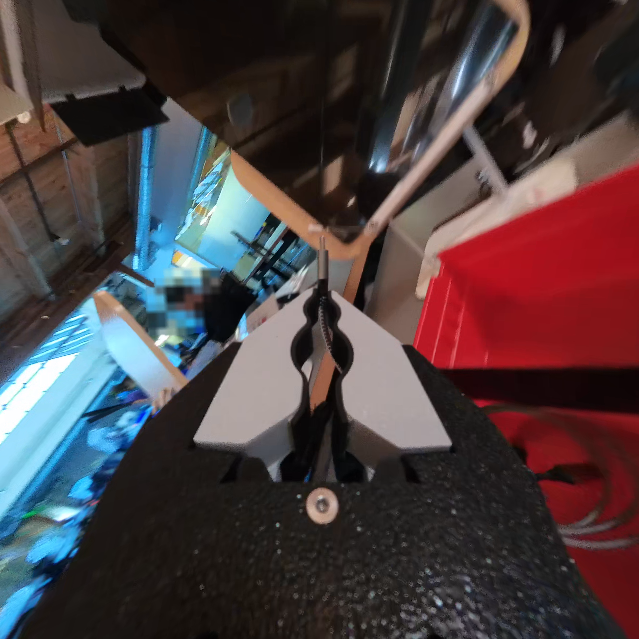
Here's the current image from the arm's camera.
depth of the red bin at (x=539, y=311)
29.1 cm
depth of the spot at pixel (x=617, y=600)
16.3 cm
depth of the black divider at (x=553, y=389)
20.5 cm
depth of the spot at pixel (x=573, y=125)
40.0 cm
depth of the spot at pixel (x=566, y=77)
40.7 cm
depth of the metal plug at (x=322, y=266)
13.8 cm
